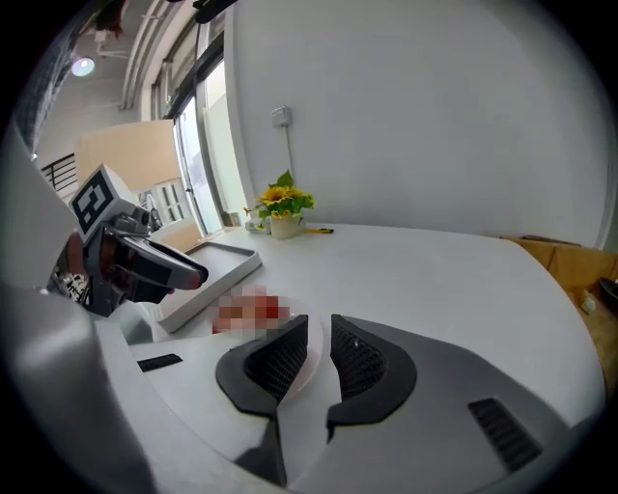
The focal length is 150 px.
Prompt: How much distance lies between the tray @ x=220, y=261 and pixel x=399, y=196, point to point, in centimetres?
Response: Somewhere around 62.9 cm.

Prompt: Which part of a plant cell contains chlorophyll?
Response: The chloroplast

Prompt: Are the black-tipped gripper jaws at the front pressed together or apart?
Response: The jaws are apart, with a gap between them.

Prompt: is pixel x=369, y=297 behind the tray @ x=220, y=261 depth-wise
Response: No

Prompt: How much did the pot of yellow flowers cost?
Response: The photo can't show what the potted flowers cost.

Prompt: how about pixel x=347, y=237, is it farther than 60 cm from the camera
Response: No

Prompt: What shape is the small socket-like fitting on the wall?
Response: It is roughly square.

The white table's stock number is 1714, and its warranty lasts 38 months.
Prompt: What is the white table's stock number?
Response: 1714

